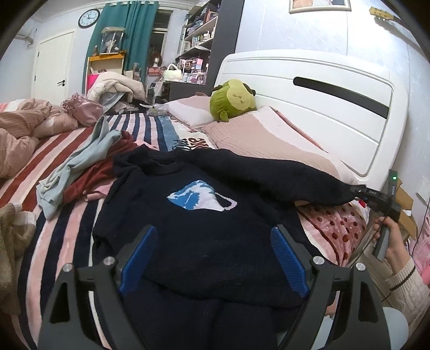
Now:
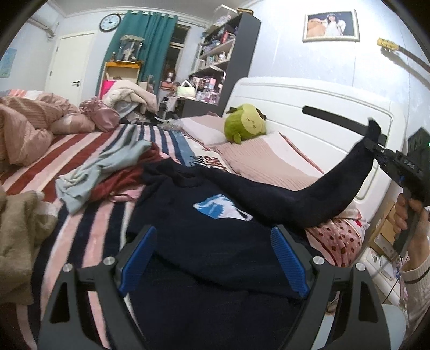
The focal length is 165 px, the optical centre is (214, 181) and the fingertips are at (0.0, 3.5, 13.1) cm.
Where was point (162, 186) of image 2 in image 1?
[130, 178]
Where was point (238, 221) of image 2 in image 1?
[214, 212]
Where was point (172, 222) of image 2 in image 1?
[143, 219]
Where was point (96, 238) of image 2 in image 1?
[69, 242]
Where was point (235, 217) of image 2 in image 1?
[211, 208]
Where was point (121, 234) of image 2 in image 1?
[91, 236]
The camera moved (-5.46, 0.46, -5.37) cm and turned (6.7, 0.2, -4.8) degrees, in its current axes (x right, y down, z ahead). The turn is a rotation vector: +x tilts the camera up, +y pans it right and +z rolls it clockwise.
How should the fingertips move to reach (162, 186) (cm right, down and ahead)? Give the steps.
Match in image 1: (130, 178)
Lens distortion: too large to triangulate
Estimated depth ≈ 35.4 cm
Right of the camera ≈ -11.6 cm
Down from the camera ≈ 1.0 cm
From the fingertips = (right, down, depth) − fingertips = (-11.6, 1.0, 35.4) − (0.0, 3.5, 13.1) = (-11.6, -2.5, 22.3) cm
If I closed now, would that point be between the fingertips? no
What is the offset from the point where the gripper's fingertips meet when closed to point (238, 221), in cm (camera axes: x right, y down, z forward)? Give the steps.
Match in image 1: (214, 212)
Lens distortion: small
With the camera's turn undone = (214, 212) rotated by (-6.7, -0.2, 4.8) degrees = (210, 232)
Parallax in x = 210 − 238 = -28 px
Pixels from centre = 210 − 214 = -4 px
Depth = (focal length × move right − pixels from centre × move ahead) ÷ parallax = (165 × (-5.46) − (-4) × (-5.37)) ÷ (-28) = (-900.9 − 21.48) ÷ (-28) = -922.38 ÷ (-28) = 32.9 cm
Right of the camera = (x − centre x) × depth ÷ focal length = (238 − 214) × 32.9 ÷ 165 = 4.8 cm
Down from the camera = (y − centre y) × depth ÷ focal length = (221 − 181) × 32.9 ÷ 165 = 8.0 cm
From the fingertips = (right, down, depth) − fingertips = (4.8, 8.0, 32.9) − (0.0, 3.5, 13.1) = (4.8, 4.5, 19.8) cm
If I closed now, would that point be between the fingertips? no
